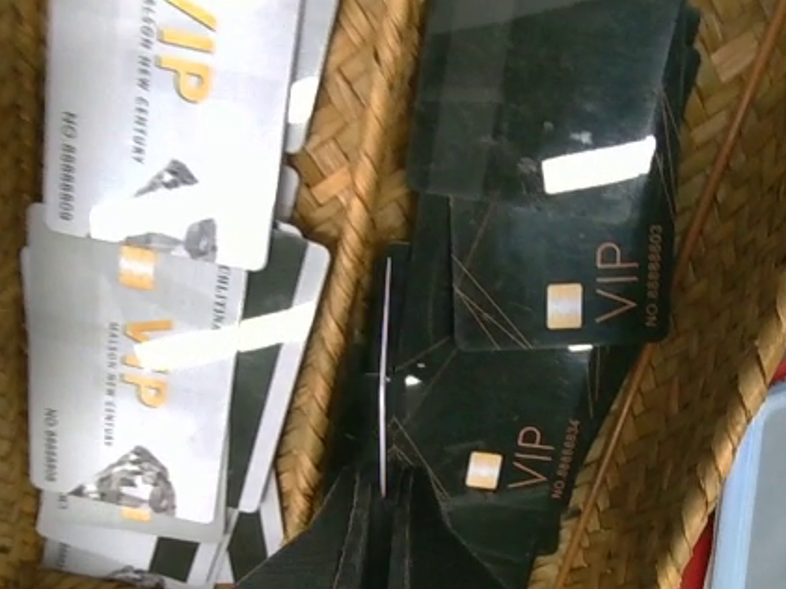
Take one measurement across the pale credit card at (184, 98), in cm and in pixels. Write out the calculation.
True size ≈ 5.5 cm
Edge pixels: (46, 94), (287, 101)
Size in the image = √((287 - 46)² + (101 - 94)²) = 241 px
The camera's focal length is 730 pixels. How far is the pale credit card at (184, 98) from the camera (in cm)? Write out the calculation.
Distance from the camera = focal length · true size / size in the image = 730 · 5.5 / 241 = 16.7 cm
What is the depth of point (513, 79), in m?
0.17
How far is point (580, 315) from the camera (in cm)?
18.3
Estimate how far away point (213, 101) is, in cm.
16.7
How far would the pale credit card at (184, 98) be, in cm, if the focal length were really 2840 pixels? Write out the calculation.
Distance from the camera = focal length · true size / size in the image = 2840 · 5.5 / 241 = 64.8 cm
